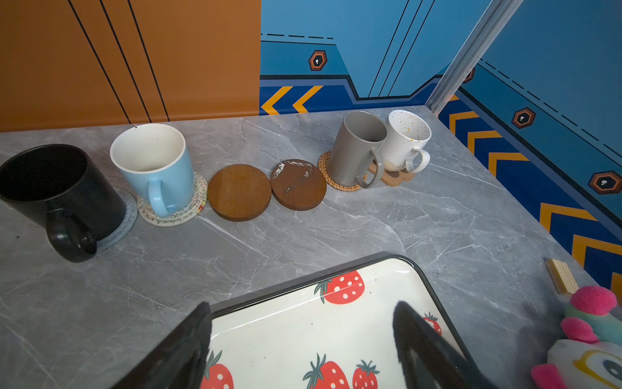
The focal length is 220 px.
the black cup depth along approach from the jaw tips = 7.9 in
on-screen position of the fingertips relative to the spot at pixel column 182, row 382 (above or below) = above
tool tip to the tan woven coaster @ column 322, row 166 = 15.1 in
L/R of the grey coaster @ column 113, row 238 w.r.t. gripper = left
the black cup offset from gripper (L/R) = 12.2 in left
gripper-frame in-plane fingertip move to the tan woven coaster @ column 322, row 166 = 1.8 in right, then 3.0 in down
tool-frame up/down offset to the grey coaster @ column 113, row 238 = 4.2 in down
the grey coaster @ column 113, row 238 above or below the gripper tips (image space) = above
